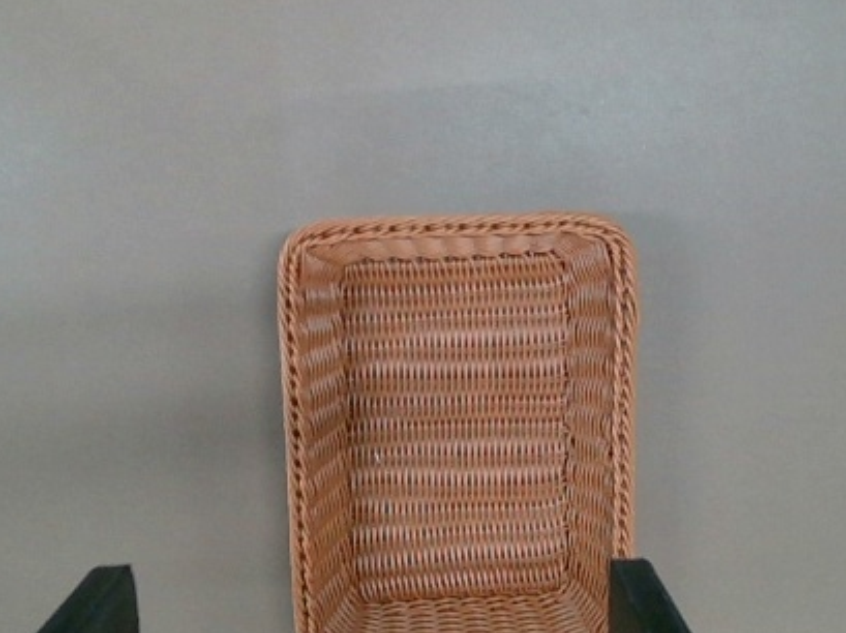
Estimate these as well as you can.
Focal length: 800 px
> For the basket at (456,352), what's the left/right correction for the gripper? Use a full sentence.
The off-center distance of the basket at (456,352) from the gripper centerline is 3.6 centimeters right.
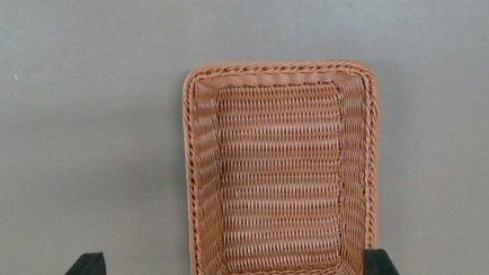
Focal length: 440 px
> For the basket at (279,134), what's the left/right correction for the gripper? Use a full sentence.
The off-center distance of the basket at (279,134) from the gripper centerline is 3.6 centimeters right.
